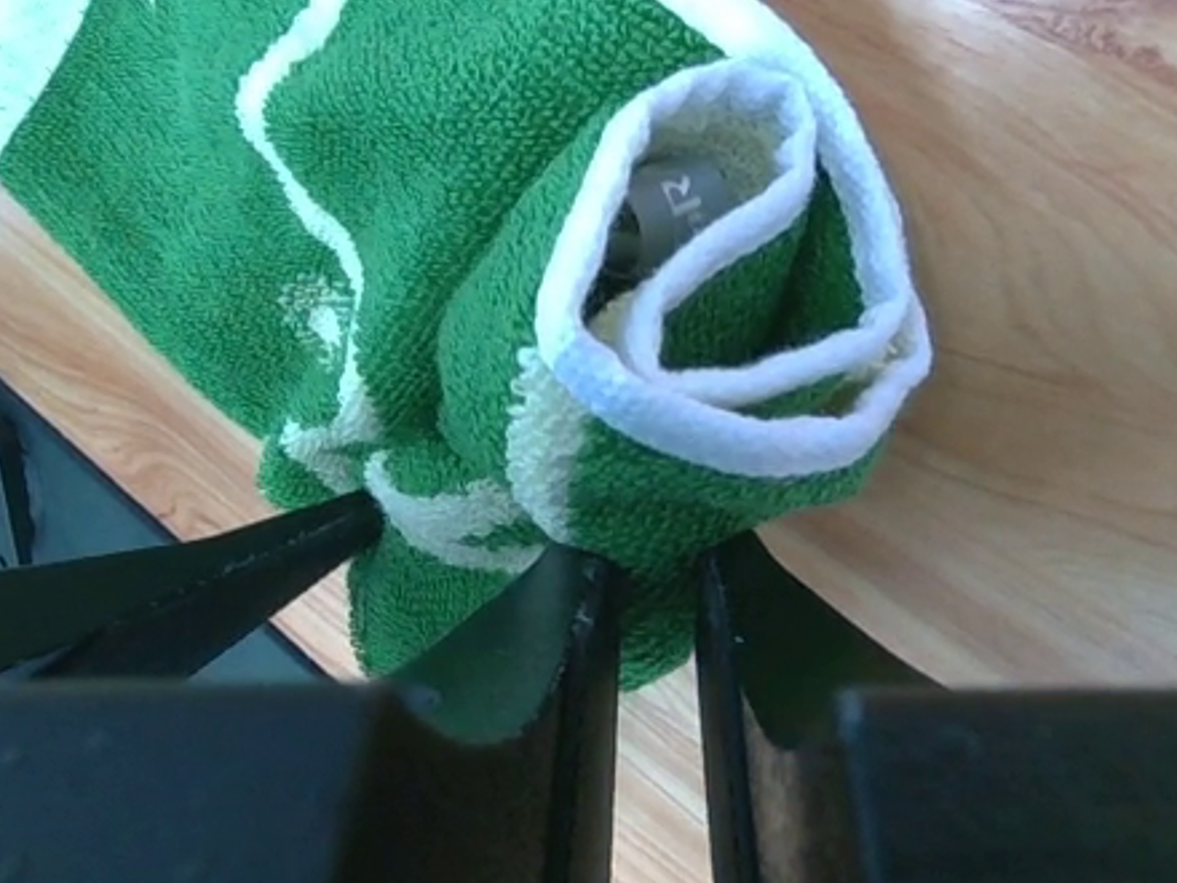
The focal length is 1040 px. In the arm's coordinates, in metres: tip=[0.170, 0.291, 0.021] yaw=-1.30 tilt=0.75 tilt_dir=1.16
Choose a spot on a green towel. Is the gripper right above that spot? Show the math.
Green towel: at (327, 54)
Going straight down, the gripper lands at: (700, 484)
Offset right in the picture ≈ -0.048 m
Offset up in the picture ≈ 0.061 m
Picture right, in the arm's axes = (cos(yaw), sin(yaw)) = (cos(-1.30), sin(-1.30)) = (0.267, -0.964)
Picture up, in the arm's axes = (-sin(yaw), cos(yaw)) = (0.964, 0.267)
Move = offset right · picture right + offset up · picture up = -0.048 · (0.267, -0.964) + 0.061 · (0.964, 0.267) = (0.046, 0.063) m
New position = tip + move = (0.170, 0.291) + (0.046, 0.063) = (0.216, 0.354) m
Distance to move = √(0.046² + 0.063²) = 0.078 m
Lined up (within 0.02 m)? 0.078 ≥ 0.02, so no
